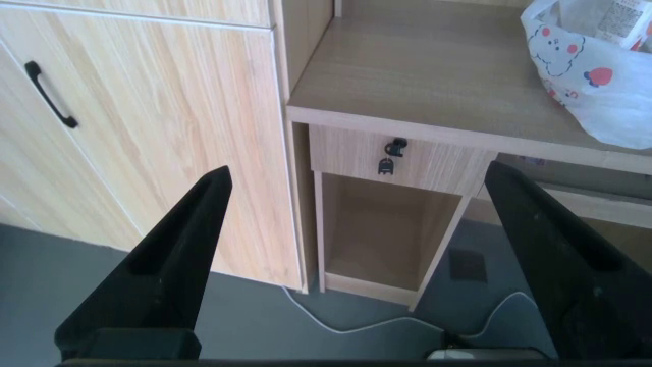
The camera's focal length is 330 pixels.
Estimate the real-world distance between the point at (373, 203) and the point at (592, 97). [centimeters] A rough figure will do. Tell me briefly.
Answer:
Best guess: 72 cm.
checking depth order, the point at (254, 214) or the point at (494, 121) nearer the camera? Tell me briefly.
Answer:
The point at (494, 121) is closer.
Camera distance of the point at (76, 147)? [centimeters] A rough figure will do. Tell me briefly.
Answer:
Maybe 70 cm.
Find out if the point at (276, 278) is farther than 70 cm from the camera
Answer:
yes
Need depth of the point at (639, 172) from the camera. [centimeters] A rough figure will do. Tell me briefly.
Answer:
It's roughly 45 cm from the lens.
